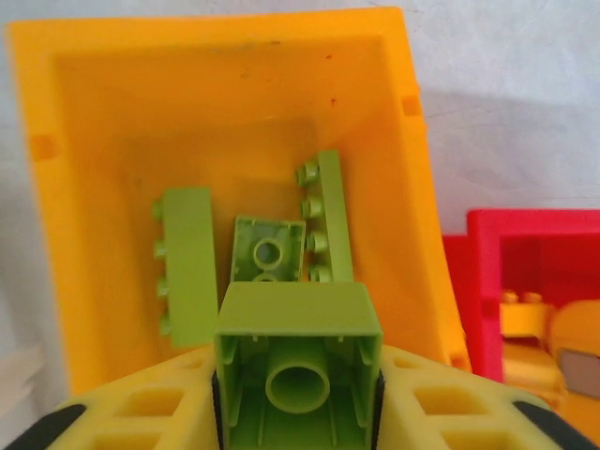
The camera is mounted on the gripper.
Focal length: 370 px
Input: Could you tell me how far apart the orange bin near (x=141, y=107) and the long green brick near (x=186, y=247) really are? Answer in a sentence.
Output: I'd say 5.6 cm.
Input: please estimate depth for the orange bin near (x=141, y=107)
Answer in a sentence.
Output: It's roughly 13.5 cm from the lens.
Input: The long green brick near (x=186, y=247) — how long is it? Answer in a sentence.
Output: I make the long green brick near (x=186, y=247) about 6.3 cm.
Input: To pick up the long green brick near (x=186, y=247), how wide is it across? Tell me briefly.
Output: Best guess: 1.9 cm.
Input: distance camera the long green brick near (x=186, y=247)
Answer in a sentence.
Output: I'd say 14.7 cm.
